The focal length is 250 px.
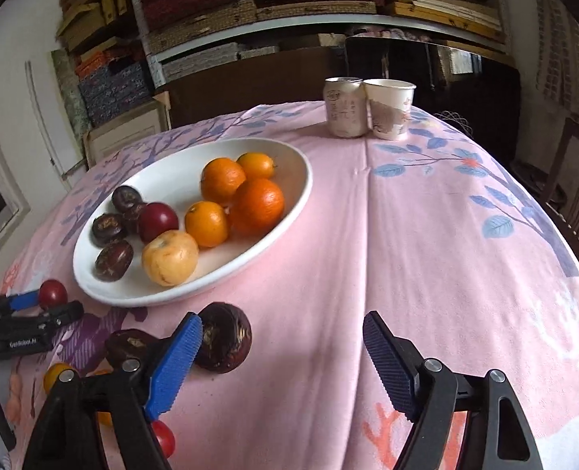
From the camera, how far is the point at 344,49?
0.856 meters

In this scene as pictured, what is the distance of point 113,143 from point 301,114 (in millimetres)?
1205

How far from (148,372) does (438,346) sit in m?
0.142

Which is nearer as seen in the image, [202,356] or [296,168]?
[202,356]

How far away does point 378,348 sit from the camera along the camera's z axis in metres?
0.091

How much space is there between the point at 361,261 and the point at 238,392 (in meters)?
0.118

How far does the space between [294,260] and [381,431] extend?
0.424 feet

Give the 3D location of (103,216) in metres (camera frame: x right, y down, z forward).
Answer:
(-0.204, -0.023, 0.218)

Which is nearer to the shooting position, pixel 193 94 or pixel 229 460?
pixel 229 460

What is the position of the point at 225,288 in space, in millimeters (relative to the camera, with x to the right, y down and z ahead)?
(-47, 39, 174)

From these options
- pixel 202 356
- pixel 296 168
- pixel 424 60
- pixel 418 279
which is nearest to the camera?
pixel 202 356

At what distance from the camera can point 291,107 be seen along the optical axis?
1.666ft

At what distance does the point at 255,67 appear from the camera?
3.070 ft

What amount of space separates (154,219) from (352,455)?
217 millimetres

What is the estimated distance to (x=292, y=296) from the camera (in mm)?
160

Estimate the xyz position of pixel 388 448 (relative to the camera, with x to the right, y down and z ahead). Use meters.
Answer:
(0.048, 0.100, 0.078)

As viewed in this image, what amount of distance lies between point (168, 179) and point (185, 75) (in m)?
1.061

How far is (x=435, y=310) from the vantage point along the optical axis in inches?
5.09

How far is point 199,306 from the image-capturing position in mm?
165

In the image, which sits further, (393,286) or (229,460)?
(393,286)

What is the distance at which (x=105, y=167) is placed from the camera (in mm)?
499

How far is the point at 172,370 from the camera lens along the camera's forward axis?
0.239ft

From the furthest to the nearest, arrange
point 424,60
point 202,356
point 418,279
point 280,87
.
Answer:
1. point 424,60
2. point 280,87
3. point 418,279
4. point 202,356
